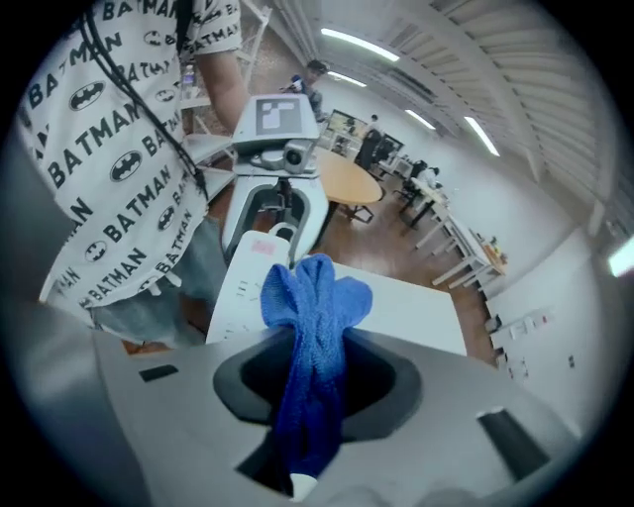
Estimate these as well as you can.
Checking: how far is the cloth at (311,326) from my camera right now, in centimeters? 9.3 cm
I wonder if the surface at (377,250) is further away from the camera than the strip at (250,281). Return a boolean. true
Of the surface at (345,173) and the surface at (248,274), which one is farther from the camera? the surface at (345,173)
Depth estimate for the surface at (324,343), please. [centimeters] 8.5 cm
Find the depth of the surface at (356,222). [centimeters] 219.2 cm
